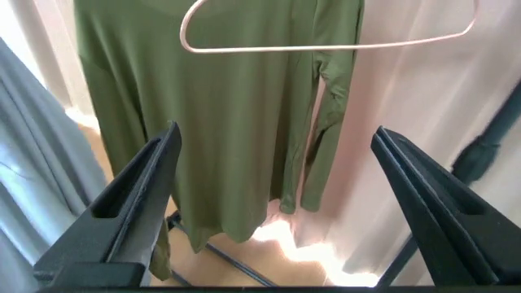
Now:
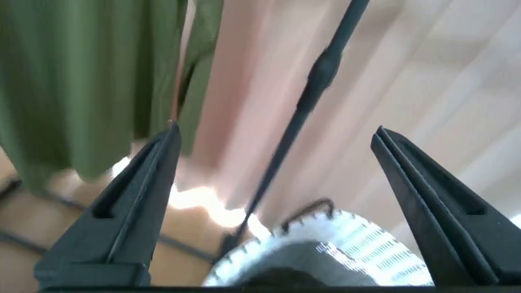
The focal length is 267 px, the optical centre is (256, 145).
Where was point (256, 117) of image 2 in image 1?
[379, 179]
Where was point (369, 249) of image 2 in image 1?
out of view
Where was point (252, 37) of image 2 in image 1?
[375, 104]
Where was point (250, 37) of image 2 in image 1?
[373, 104]
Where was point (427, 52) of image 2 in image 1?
out of view
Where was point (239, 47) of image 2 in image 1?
[361, 114]
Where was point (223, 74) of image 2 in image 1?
[344, 139]
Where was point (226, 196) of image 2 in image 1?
[345, 255]
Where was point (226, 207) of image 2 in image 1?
[345, 268]
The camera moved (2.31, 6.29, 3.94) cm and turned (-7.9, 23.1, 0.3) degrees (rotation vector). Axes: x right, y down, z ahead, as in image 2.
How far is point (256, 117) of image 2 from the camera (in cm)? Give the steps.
Match in image 1: (379, 179)
Lens distortion: small
Without the rotation = (379, 179) rotated by (7.9, -23.1, -0.3) degrees = (263, 140)
Shift in y = 140 − 117 = 23 px
Pixels from centre = 140 − 145 = -5 px
Depth = (focal length × move down − pixels from centre × move ahead) ÷ shift = (267 × 6.29 − (-5) × 3.94) ÷ 23 = (1679.43 − (-19.7)) ÷ 23 = 1699.13 ÷ 23 = 73.9 cm
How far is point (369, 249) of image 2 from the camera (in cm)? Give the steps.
Match in image 1: out of view, so can't triangulate
Depth ≈ 62.6 cm
